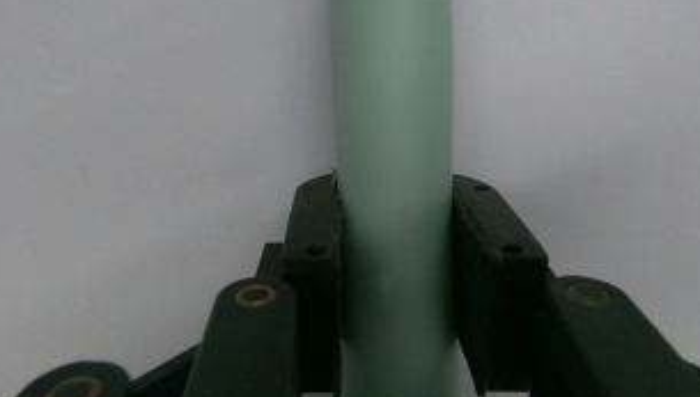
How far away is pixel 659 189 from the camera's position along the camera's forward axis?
0.117m

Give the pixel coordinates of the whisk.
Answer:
(393, 143)

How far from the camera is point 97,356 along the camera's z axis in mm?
108

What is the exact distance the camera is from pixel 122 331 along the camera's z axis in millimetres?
109

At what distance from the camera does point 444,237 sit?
88 mm

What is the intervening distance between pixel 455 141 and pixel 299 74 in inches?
1.54

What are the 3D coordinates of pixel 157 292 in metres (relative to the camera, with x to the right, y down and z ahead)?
(-0.043, 0.021, 0.110)

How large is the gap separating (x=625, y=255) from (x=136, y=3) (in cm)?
12.7

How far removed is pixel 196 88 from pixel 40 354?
68 millimetres

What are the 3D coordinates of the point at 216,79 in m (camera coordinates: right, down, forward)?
(-0.031, -0.028, 0.114)

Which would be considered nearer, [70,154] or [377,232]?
[377,232]

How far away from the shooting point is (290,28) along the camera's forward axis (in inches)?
4.53

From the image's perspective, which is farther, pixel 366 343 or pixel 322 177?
pixel 322 177

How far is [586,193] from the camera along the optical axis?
0.380 ft

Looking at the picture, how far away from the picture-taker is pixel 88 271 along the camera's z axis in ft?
0.359

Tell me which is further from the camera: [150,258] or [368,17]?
[150,258]

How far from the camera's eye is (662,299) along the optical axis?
11.4 cm

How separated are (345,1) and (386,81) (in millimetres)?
17
